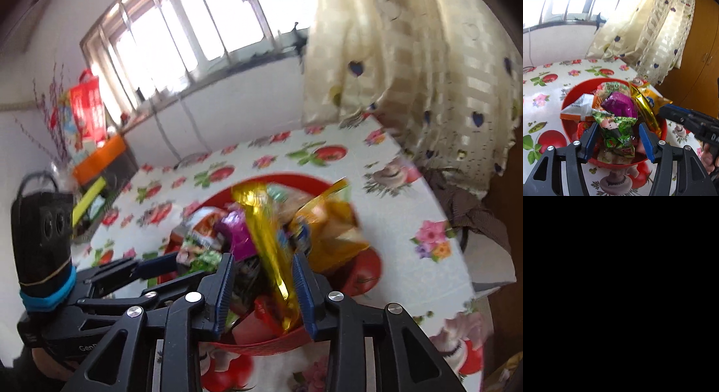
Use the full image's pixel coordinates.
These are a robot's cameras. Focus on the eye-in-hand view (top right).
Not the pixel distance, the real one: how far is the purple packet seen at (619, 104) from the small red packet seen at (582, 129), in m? roughly 0.07m
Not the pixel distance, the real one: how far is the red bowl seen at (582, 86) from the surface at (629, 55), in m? roughly 0.37m
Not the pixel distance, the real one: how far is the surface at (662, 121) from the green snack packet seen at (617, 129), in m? roughly 0.12m
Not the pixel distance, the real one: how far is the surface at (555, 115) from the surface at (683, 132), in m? roughly 0.38m
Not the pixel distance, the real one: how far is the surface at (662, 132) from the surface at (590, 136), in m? roughly 0.15m
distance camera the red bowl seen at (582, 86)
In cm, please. I'd estimate 20cm.
